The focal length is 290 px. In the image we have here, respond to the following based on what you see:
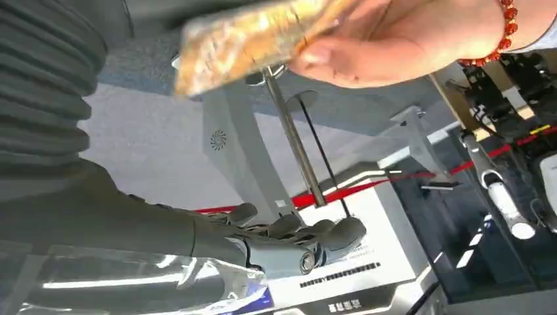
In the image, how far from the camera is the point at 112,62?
4.269 ft

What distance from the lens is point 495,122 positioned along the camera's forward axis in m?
1.53

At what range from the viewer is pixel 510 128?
4.727 ft

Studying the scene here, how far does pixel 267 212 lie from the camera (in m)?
1.09

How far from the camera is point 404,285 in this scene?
4896 mm

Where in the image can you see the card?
(263, 33)

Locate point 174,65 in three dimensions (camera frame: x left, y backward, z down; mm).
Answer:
(535, -1444, -481)

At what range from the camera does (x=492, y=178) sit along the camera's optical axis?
5.042 ft

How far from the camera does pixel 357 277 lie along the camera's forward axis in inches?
210.52

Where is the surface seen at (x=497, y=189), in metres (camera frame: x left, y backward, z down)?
(-1.183, -1.524, 0.163)

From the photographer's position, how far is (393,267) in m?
5.03
